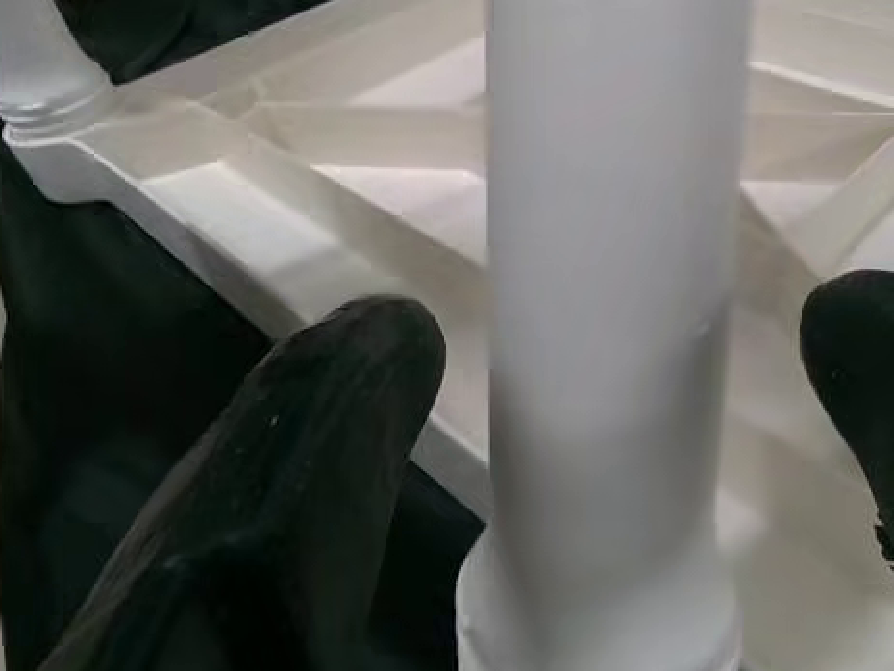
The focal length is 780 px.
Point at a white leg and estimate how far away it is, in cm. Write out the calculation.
Location: (596, 600)
Opposite edges: (491, 241), (731, 249)
Size in the image = sqrt((731 - 491)^2 + (249 - 241)^2) = 240 px
Real size ≈ 2.8 cm
Depth = focal length * real size / size in the image = 780 * 2.8 / 240 = 9.1 cm
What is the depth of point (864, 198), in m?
0.264
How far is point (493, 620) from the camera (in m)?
0.096
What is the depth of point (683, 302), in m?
0.088
